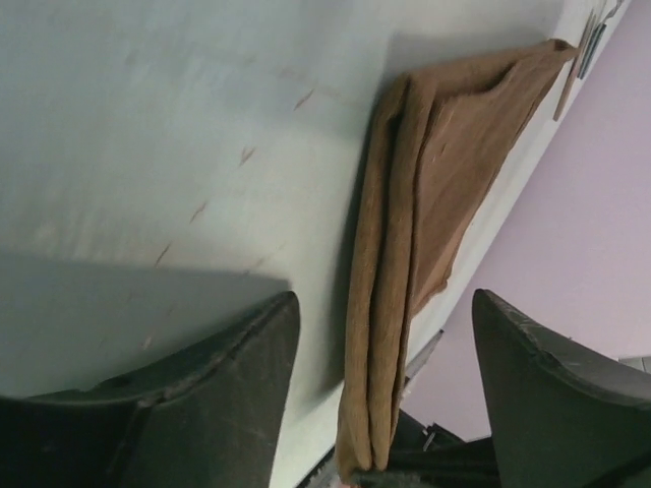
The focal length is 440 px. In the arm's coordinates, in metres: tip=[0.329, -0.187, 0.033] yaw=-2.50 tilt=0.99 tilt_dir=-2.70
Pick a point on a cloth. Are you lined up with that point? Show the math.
Cloth: pixel (455, 111)
Spot straight below the gripper: (318, 261)
Offset right in the image ~ 0.070 m
Offset up in the image ~ 0.023 m
Image right, in the arm's axes = (cos(yaw), sin(yaw)) = (cos(-2.50), sin(-2.50)) = (-0.801, -0.598)
Image up, in the arm's axes = (-sin(yaw), cos(yaw)) = (0.598, -0.801)
Move = offset right * image right + offset up * image up = 0.070 * (-0.801, -0.598) + 0.023 * (0.598, -0.801) = (-0.042, -0.060) m
New position = tip + move = (0.329, -0.187) + (-0.042, -0.060) = (0.287, -0.247) m
Distance to move = sqrt((-0.042)**2 + (-0.060)**2) = 0.073 m
Lined up (within 0.02 m)? 0.073 >= 0.02, so no
